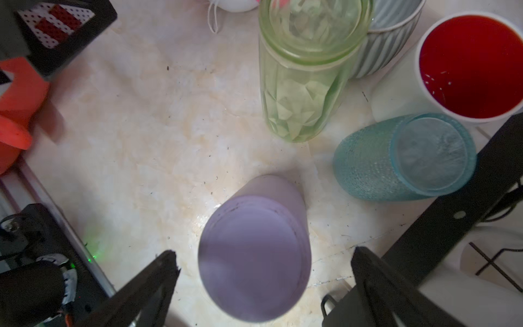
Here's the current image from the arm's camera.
1. Can you estimate how wide the teal tumbler at (409, 158) actually is? Tell me briefly.
Approximately 0.058 meters.
